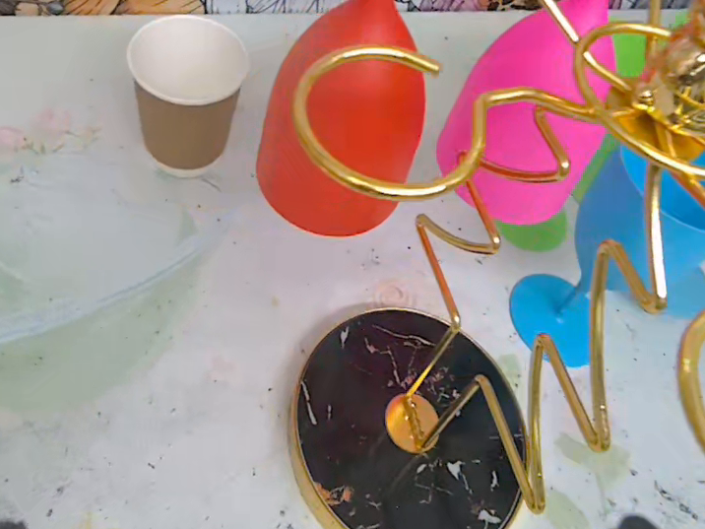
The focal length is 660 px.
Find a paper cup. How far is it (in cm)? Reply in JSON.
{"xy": [183, 50], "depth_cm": 49.5}
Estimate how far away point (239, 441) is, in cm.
41.4
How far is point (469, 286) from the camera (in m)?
0.520
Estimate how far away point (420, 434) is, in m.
0.414
